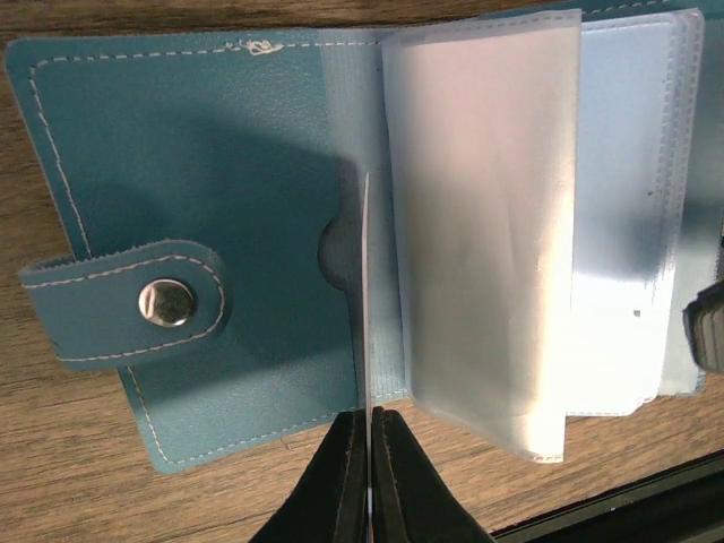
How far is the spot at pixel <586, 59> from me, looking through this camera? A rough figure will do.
Estimated at 102 mm.
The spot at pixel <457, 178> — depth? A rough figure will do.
Around 94 mm.
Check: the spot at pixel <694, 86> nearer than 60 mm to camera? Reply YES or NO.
NO
